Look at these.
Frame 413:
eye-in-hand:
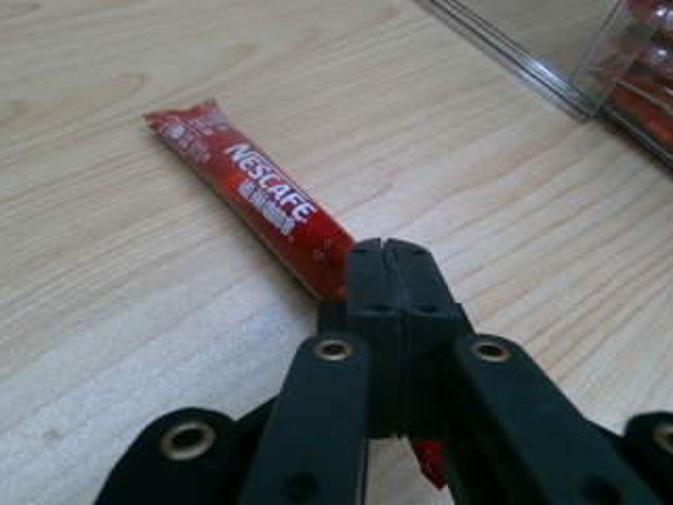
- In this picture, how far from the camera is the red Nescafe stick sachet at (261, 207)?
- 11.6 cm
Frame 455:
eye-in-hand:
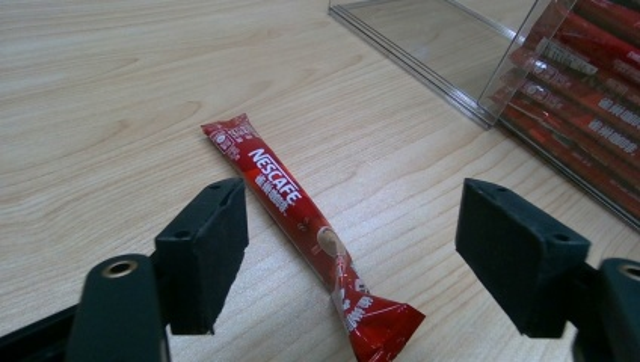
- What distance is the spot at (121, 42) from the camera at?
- 23.0 cm
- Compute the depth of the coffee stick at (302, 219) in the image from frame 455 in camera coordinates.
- 13.6 cm
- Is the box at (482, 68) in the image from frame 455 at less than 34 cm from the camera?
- yes
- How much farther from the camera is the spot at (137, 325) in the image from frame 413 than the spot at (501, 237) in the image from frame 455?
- 4.0 cm
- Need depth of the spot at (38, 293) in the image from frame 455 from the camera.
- 12.0 cm
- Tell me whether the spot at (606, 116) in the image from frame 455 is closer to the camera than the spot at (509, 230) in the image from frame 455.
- no
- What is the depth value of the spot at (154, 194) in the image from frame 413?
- 14.4 cm
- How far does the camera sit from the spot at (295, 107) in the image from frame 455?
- 20.9 cm
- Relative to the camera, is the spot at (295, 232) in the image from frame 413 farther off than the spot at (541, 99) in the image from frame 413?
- no
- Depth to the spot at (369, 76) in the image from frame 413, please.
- 19.9 cm
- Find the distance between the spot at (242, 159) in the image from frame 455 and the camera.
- 16.0 cm
